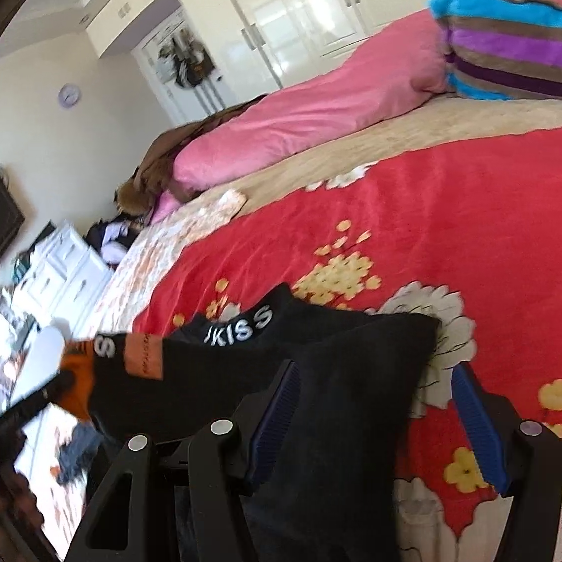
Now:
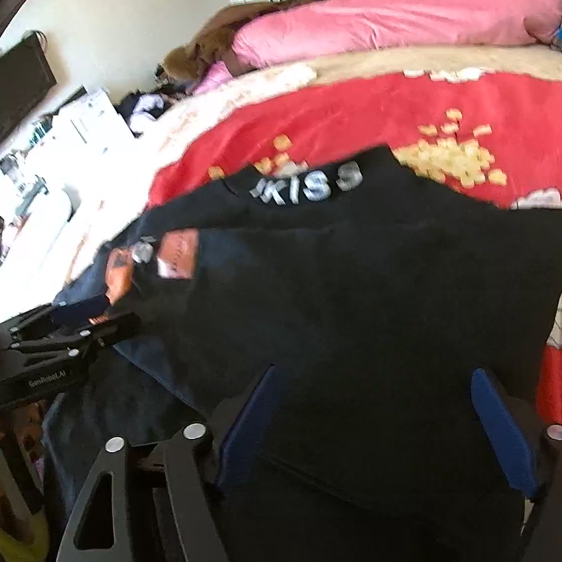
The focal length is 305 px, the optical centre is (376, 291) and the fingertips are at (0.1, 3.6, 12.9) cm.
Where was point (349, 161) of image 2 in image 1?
[264, 302]
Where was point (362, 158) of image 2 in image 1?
[272, 298]
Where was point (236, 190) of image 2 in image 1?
[193, 338]
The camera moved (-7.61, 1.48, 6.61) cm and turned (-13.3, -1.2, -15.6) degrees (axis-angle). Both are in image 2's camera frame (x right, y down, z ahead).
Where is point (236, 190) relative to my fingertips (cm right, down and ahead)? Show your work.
Same point in image 1: (193, 338)
Lens distortion: too large to triangulate
Estimated depth ≈ 23.4 cm
Right of the camera ≈ -12.1 cm
Down from the camera ≈ -8.7 cm
From the fingertips = (right, down, depth) - fingertips = (-12.1, -8.7, 23.4) - (0.1, 3.6, 12.9) = (-12.2, -12.3, 10.5) cm
Between the fingers? no
